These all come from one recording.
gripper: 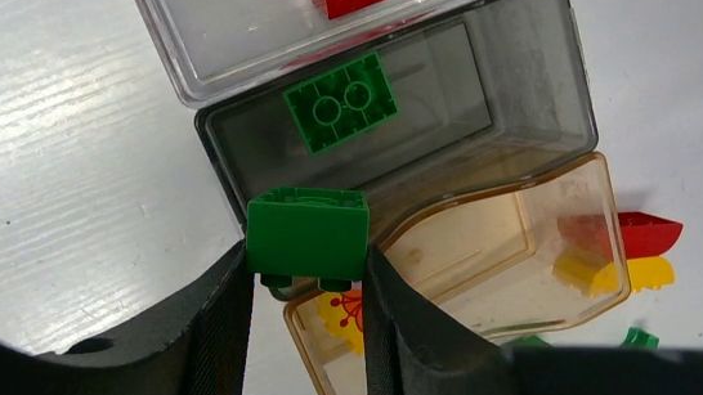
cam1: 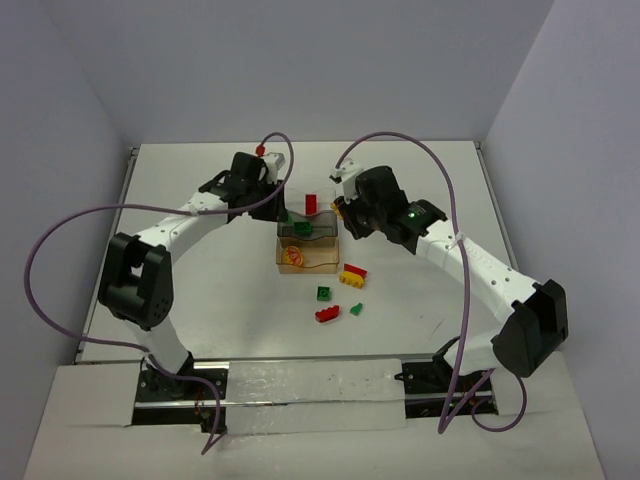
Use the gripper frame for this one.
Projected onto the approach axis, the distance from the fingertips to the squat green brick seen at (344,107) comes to 9.6 centimeters.
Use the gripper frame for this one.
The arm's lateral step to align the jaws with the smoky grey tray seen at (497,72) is 9.4 centimeters right.
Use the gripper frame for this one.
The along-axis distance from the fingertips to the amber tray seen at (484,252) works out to 8.0 centimeters.
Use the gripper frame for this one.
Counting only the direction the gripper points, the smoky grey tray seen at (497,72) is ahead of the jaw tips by 13.8 centimeters.
